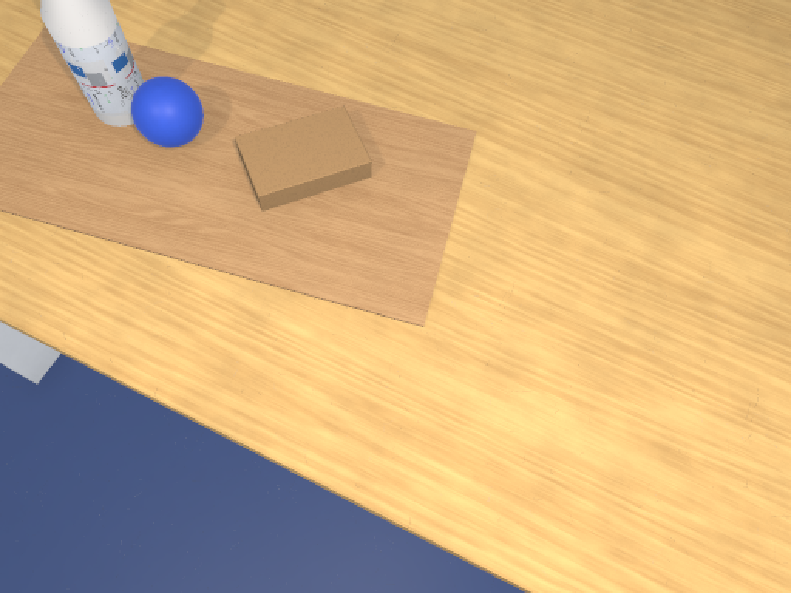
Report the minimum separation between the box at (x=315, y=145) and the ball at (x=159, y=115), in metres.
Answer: 0.036
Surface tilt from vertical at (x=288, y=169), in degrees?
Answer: 90
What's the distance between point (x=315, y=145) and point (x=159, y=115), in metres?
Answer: 0.146
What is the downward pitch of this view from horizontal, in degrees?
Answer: 65
